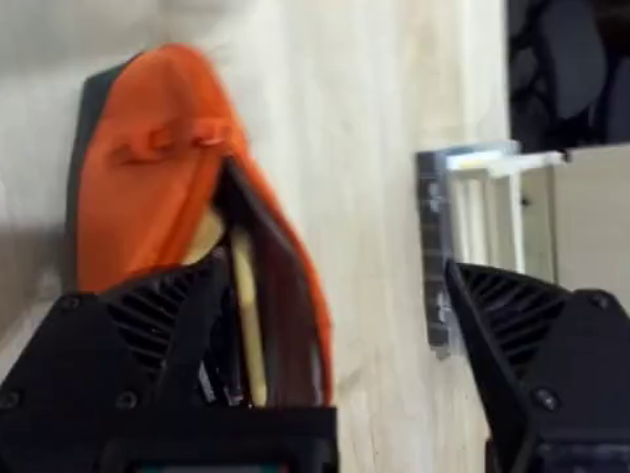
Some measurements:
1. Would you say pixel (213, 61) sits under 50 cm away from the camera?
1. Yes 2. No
1
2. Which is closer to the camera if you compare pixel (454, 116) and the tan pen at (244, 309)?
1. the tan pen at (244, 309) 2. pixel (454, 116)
1
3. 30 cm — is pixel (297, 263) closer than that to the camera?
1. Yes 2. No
1
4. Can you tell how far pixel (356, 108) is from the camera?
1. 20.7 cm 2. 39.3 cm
2
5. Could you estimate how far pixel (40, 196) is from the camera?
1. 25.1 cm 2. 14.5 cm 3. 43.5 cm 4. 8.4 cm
1
